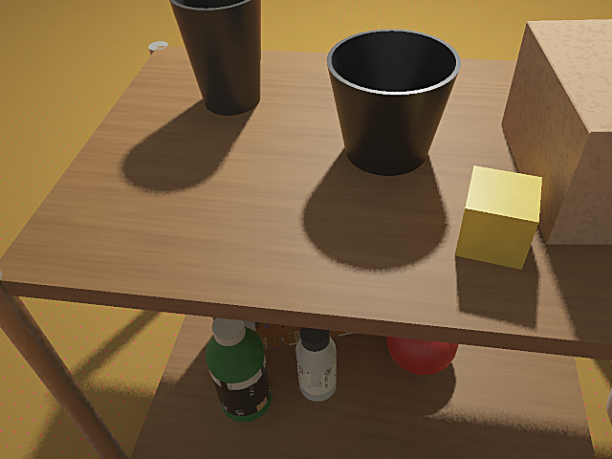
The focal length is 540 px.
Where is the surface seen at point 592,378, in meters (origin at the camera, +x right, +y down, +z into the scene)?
(0.334, 0.173, 0.629)

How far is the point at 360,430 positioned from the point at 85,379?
0.33 meters

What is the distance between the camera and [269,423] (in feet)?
1.95

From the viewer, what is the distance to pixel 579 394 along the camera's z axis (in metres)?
0.60

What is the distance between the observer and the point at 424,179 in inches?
15.48

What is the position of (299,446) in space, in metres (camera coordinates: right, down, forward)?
(-0.006, 0.228, 0.575)

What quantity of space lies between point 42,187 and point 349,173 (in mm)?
702

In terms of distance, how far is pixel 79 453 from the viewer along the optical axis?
59.6 cm

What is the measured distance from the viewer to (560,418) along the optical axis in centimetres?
58.2

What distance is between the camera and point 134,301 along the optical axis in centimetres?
33.6

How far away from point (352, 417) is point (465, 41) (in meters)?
0.94

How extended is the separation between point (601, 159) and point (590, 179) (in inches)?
0.56

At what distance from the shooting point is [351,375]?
24.80 inches

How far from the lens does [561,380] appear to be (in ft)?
2.01

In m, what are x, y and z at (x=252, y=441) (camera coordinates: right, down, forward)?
(-0.056, 0.225, 0.581)

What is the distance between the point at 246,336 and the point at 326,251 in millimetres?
213

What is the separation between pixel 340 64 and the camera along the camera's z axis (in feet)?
1.28
